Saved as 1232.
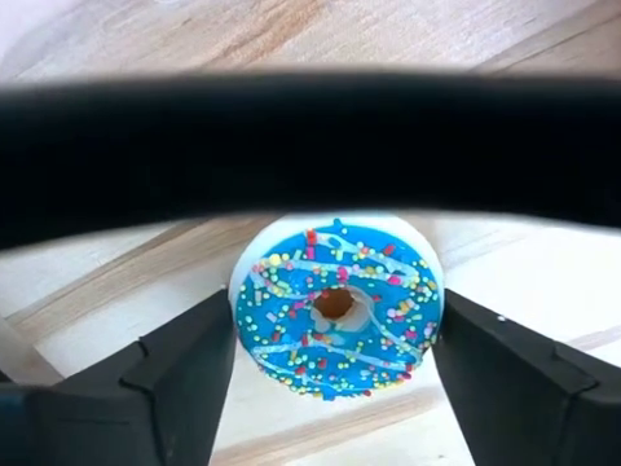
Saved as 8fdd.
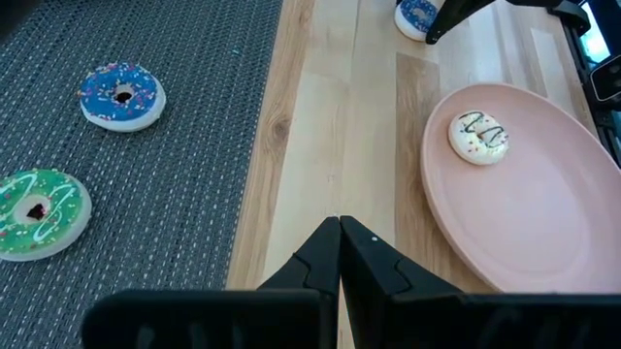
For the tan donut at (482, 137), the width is 5.1 centimetres.
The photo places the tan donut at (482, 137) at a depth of 27.0 centimetres.
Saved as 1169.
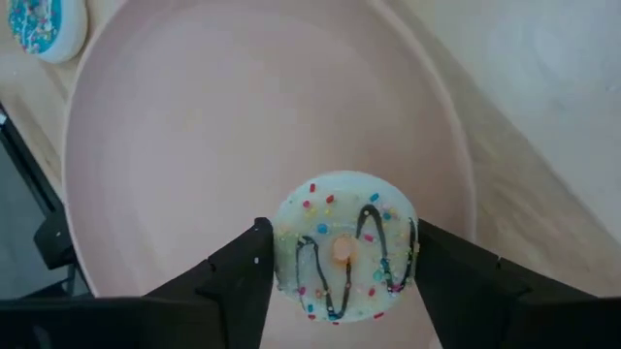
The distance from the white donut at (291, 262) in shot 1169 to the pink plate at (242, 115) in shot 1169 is 6.7 centimetres.
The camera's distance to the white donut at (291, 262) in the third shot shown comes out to 9.6 centimetres.
